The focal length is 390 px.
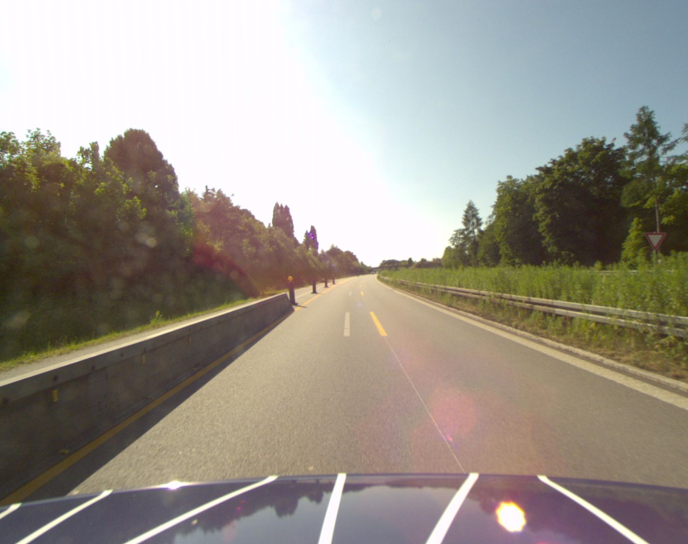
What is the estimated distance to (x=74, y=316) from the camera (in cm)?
1436

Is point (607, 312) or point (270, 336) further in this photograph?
point (270, 336)

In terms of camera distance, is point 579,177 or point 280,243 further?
point 280,243

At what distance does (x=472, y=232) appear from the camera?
223 ft

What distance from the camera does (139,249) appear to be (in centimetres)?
2128

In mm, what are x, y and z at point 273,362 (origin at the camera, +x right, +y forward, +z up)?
(-1356, 7479, -1753)

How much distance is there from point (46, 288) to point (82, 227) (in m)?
4.28

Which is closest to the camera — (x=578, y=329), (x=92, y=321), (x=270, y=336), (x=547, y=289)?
(x=578, y=329)

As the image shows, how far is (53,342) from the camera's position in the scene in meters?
12.2

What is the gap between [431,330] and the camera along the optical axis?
10.9 m

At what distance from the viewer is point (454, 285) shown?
17.6 meters

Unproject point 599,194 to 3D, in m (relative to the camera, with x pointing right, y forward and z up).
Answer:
(24.93, 38.28, 7.52)

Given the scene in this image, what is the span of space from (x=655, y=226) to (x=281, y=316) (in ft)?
98.6

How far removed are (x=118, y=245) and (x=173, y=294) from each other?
398 centimetres

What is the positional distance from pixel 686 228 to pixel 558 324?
2779cm

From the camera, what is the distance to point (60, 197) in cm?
1788

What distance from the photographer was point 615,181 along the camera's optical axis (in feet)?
109

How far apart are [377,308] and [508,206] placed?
108 feet

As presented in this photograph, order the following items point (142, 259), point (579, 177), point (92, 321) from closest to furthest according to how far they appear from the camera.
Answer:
point (92, 321) → point (142, 259) → point (579, 177)

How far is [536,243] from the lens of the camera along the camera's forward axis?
42814 millimetres

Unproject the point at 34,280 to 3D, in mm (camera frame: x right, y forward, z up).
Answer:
(-11589, 14535, -353)

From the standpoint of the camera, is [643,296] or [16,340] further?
[16,340]

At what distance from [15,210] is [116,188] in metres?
7.37
